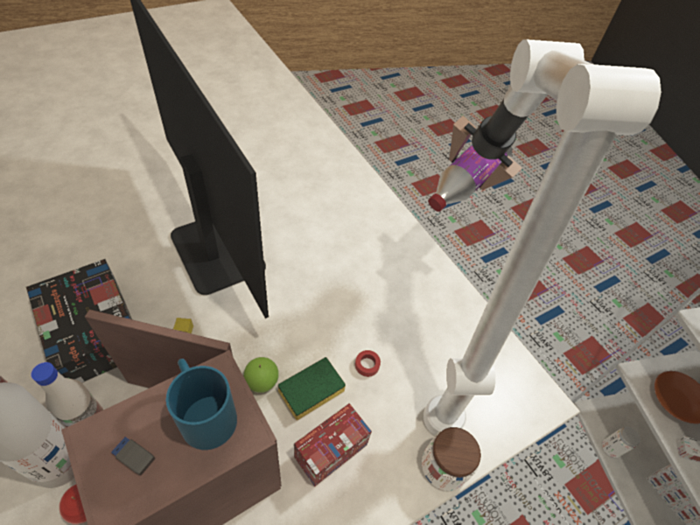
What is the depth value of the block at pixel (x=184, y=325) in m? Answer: 1.010
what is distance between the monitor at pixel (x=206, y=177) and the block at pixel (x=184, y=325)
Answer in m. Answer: 0.312
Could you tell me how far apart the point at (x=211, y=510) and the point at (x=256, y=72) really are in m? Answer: 1.388
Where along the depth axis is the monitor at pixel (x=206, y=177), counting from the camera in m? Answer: 0.924
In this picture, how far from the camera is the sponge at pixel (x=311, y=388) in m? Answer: 0.948
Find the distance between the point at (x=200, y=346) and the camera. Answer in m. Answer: 0.751
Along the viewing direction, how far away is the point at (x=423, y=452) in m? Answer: 0.908
